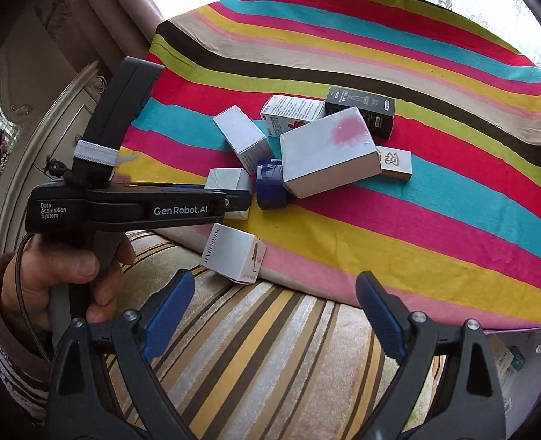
Operator: Could you estimate how far pixel 298,26 is from the camera?
a) 26.1 inches
b) 6.6 inches
c) 13.1 inches
Robot: c)
Operator: Depth of pixel 277,256 from the viewer?
a) 13.9 inches
b) 8.0 inches
Robot: b)
Operator: Work out how far pixel 418,246 is from the camera's viewpoint.
a) 6.7 inches
b) 4.8 inches
Robot: a)
Operator: how far away is pixel 353,62 from the camera in this shot
a) 25.6 inches
b) 11.6 inches
Robot: b)
